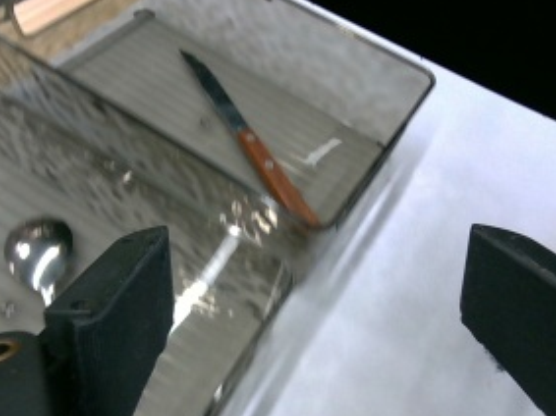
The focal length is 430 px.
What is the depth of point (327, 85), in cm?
33.1
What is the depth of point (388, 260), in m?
0.290
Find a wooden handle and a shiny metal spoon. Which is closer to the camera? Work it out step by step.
Wooden handle: at (279, 187), depth ≈ 29.6 cm
Shiny metal spoon: at (40, 240), depth ≈ 25.3 cm
Compare the depths: 25.3 < 29.6
Closer to the camera: shiny metal spoon
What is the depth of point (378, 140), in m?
0.340
